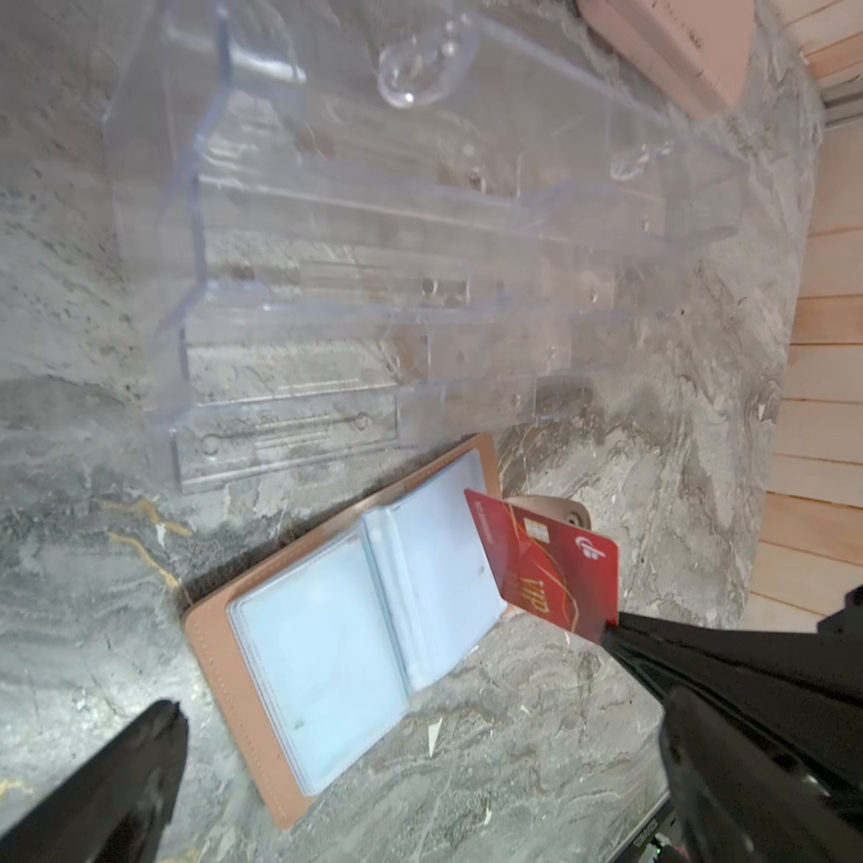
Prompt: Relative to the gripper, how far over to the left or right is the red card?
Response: right 5.7 cm

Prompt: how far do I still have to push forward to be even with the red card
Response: approximately 9.8 cm

